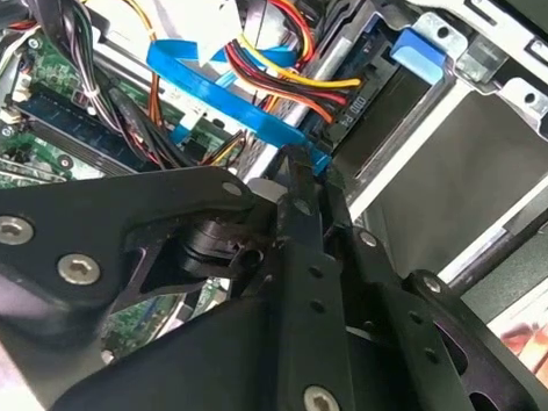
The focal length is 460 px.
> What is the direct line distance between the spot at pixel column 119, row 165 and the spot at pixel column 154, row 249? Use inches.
about 8.8 in
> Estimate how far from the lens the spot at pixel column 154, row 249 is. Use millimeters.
about 96 mm
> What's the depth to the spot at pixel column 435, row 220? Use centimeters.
about 23.3 cm
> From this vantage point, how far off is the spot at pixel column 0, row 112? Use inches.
about 11.8 in
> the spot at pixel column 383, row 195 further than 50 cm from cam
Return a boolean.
false
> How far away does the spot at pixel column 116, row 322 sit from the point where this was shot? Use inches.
about 16.7 in
